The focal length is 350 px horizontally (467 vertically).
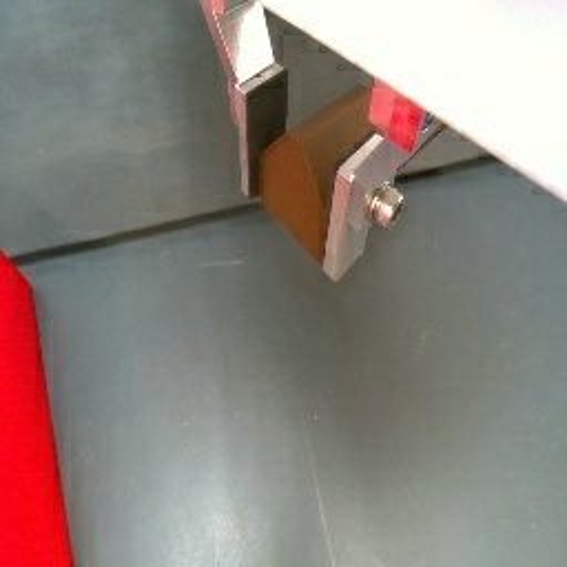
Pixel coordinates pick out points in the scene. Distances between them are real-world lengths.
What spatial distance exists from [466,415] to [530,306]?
7.1 cm

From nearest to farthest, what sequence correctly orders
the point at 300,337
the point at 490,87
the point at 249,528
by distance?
the point at 490,87
the point at 249,528
the point at 300,337

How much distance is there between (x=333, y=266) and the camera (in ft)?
0.428

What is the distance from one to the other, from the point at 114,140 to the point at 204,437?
0.144 meters

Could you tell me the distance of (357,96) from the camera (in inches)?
5.72

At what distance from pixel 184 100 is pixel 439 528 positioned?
0.220 metres

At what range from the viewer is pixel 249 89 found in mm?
133

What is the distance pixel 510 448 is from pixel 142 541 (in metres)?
0.179

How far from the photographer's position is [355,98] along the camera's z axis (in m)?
0.144

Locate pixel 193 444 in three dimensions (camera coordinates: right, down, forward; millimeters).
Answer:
(-42, 60, 174)

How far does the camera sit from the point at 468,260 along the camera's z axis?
21.7 centimetres

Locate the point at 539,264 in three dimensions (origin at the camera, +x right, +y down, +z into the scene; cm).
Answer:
(16.4, -1.0, 21.5)

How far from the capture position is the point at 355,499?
162 millimetres

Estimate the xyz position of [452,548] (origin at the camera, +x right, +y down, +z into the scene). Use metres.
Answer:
(0.078, 0.088, 0.153)

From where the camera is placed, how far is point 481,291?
208mm

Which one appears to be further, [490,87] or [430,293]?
[430,293]

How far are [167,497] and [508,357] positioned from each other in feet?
0.614

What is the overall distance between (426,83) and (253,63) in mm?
83

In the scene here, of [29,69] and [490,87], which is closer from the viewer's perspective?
[490,87]

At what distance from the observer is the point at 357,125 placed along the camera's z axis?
142 mm

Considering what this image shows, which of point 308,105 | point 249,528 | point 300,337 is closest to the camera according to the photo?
point 249,528

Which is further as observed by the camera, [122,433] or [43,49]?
[43,49]

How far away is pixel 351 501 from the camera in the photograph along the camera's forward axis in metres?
0.161
